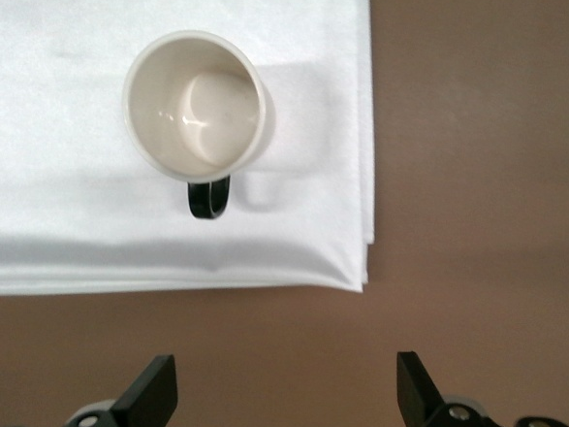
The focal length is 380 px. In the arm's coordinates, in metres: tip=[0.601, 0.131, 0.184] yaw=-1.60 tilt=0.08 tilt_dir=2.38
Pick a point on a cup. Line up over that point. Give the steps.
Cup: at (197, 101)
Spot straight below the gripper: (309, 255)
Error right in the image ≈ -0.096 m
Error up in the image ≈ 0.133 m
Image right, in the arm's axes = (cos(yaw), sin(yaw)) = (cos(-1.60), sin(-1.60)) = (-0.029, -1.000)
Image up, in the arm's axes = (-sin(yaw), cos(yaw)) = (1.000, -0.029)
Move = error right × image right + error up × image up = -0.096 × (-0.029, -1.000) + 0.133 × (1.000, -0.029) = (0.136, 0.092) m
Target = tip + move = (0.601, 0.131) + (0.136, 0.092) = (0.737, 0.223) m
Distance to move = √(0.136² + 0.092²) = 0.164 m
Already lined up (within 0.02 m)? 0.164 ≥ 0.02, so no
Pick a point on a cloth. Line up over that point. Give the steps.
Cloth: at (93, 220)
Spot straight below the gripper: (309, 255)
Error right in the image ≈ -0.197 m
Error up in the image ≈ 0.030 m
Image right, in the arm's axes = (cos(yaw), sin(yaw)) = (cos(-1.60), sin(-1.60)) = (-0.029, -1.000)
Image up, in the arm's axes = (-sin(yaw), cos(yaw)) = (1.000, -0.029)
Move = error right × image right + error up × image up = -0.197 × (-0.029, -1.000) + 0.030 × (1.000, -0.029) = (0.036, 0.196) m
Target = tip + move = (0.601, 0.131) + (0.036, 0.196) = (0.637, 0.327) m
Distance to move = √(0.036² + 0.196²) = 0.199 m
Already lined up (within 0.02 m)? 0.199 ≥ 0.02, so no
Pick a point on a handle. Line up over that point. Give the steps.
Handle: at (207, 198)
Spot straight below the gripper: (309, 255)
Error right in the image ≈ -0.073 m
Error up in the image ≈ 0.056 m
Image right, in the arm's axes = (cos(yaw), sin(yaw)) = (cos(-1.60), sin(-1.60)) = (-0.029, -1.000)
Image up, in the arm's axes = (-sin(yaw), cos(yaw)) = (1.000, -0.029)
Move = error right × image right + error up × image up = -0.073 × (-0.029, -1.000) + 0.056 × (1.000, -0.029) = (0.058, 0.071) m
Target = tip + move = (0.601, 0.131) + (0.058, 0.071) = (0.659, 0.202) m
Distance to move = √(0.058² + 0.071²) = 0.092 m
Already lined up (within 0.02 m)? 0.092 ≥ 0.02, so no
